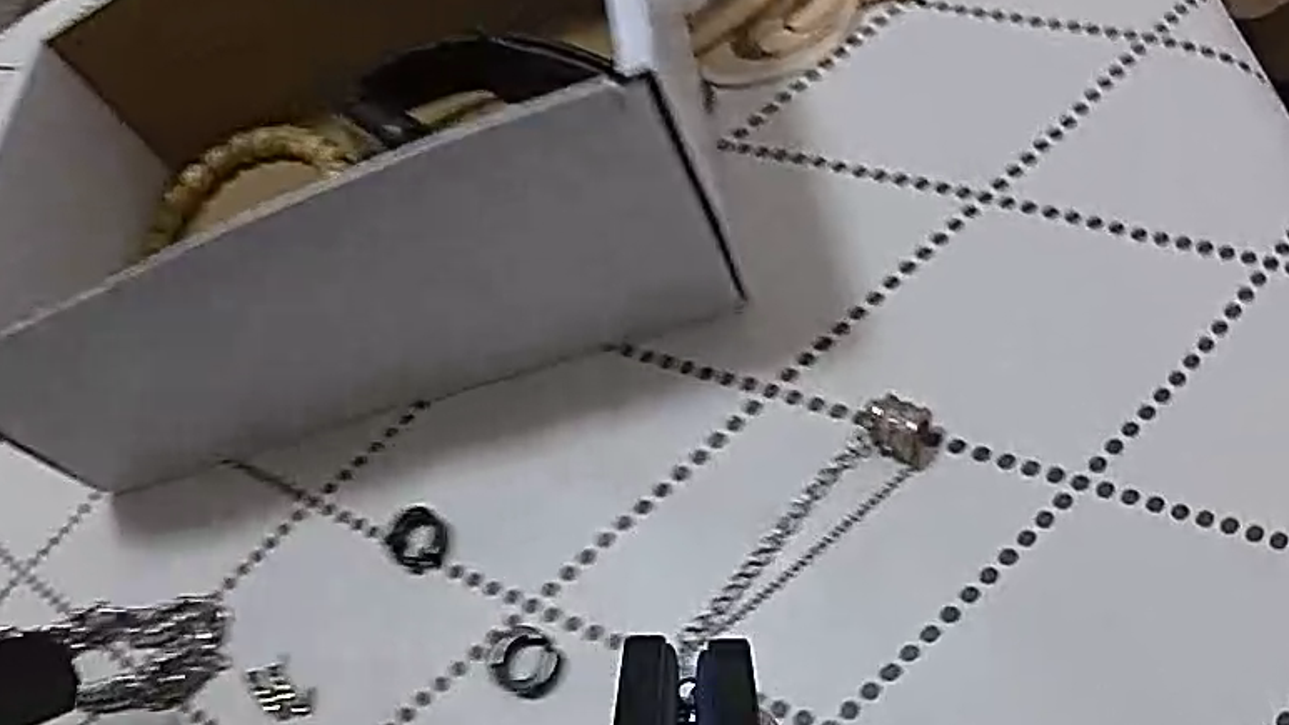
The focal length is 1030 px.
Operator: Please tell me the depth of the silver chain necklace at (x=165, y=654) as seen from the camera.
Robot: About 0.221 m
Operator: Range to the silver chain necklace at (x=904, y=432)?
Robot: About 0.187 m
